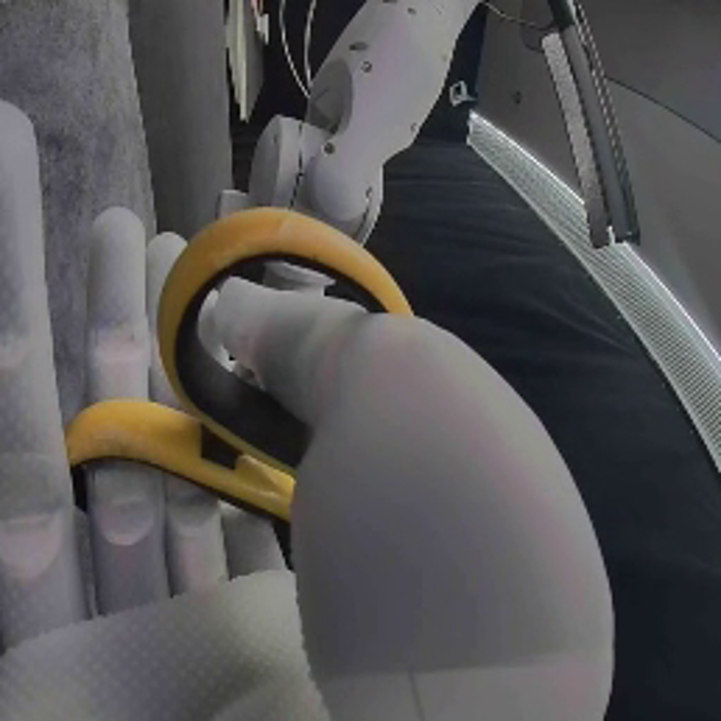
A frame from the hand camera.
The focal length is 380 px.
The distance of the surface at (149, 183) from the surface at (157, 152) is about four centimetres.
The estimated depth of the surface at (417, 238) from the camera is one hundred sixty-one centimetres.
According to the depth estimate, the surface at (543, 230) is one hundred eighty-one centimetres from the camera.
